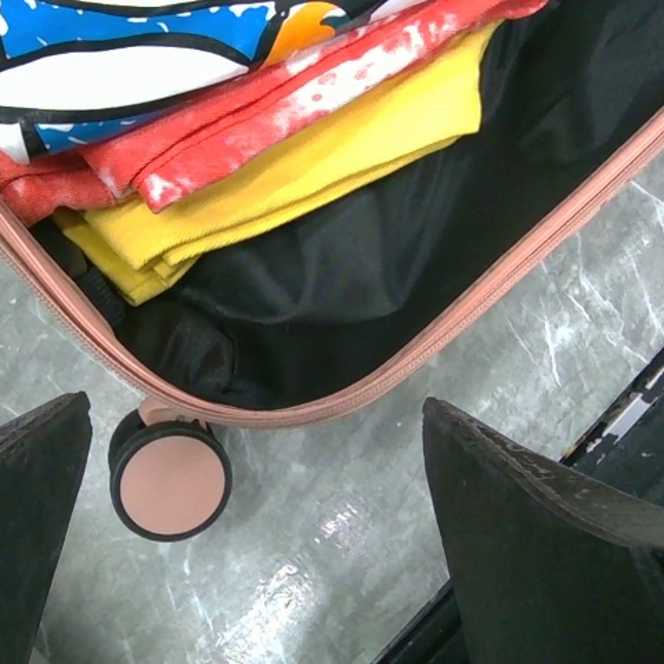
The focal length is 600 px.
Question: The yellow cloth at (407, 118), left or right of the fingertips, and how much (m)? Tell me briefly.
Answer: From here, 0.066 m to the right.

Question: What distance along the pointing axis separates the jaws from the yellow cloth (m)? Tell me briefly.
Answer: 0.177 m from the fingertips.

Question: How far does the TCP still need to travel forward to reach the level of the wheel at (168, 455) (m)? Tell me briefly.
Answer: The wheel at (168, 455): 0.045 m.

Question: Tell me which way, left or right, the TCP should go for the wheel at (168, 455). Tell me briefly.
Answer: Confirmed: left.

